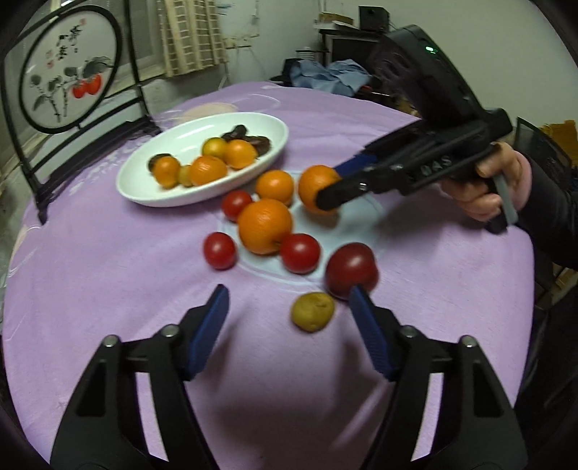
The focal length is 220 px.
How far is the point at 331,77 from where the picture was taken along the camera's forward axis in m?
1.036

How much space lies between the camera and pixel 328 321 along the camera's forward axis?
0.128m

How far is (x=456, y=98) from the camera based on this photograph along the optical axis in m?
0.095

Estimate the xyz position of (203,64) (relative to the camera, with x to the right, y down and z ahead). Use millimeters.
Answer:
(-405, -788, 786)

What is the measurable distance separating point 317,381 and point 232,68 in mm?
1448

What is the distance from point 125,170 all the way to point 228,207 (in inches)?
8.12

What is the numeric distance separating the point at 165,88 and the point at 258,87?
0.648 m

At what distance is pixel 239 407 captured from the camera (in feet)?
0.331

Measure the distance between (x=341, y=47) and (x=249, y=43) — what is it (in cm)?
65.2

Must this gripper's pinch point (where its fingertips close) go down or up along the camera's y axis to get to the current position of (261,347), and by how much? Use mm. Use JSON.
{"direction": "down", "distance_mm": 43}

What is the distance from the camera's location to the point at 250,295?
0.158m

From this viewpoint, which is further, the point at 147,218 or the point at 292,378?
the point at 147,218

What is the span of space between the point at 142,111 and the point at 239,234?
47.9 cm

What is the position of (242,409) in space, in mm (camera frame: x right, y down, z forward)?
(-28, 109, 100)

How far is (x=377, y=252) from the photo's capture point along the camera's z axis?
7.04 inches

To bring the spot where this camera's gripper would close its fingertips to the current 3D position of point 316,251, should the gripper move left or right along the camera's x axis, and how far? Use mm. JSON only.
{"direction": "right", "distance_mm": 20}

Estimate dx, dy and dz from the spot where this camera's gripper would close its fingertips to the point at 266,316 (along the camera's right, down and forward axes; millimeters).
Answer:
(-15, 26, 16)

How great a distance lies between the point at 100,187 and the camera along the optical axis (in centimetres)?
28.0

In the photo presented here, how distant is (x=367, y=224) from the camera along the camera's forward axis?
0.666ft

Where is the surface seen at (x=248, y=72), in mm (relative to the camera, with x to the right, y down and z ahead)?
(-255, -989, 1127)

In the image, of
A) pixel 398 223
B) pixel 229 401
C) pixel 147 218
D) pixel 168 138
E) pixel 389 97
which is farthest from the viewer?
pixel 389 97

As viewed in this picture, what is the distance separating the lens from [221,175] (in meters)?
0.224

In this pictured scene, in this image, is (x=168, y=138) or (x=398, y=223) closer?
(x=398, y=223)

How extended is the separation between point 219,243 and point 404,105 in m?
1.387

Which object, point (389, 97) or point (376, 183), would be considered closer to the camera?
point (376, 183)

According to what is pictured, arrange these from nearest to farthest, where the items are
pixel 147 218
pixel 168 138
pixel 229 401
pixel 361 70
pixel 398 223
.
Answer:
pixel 229 401 < pixel 398 223 < pixel 147 218 < pixel 168 138 < pixel 361 70

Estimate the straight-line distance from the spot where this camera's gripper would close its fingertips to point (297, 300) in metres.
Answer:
0.011
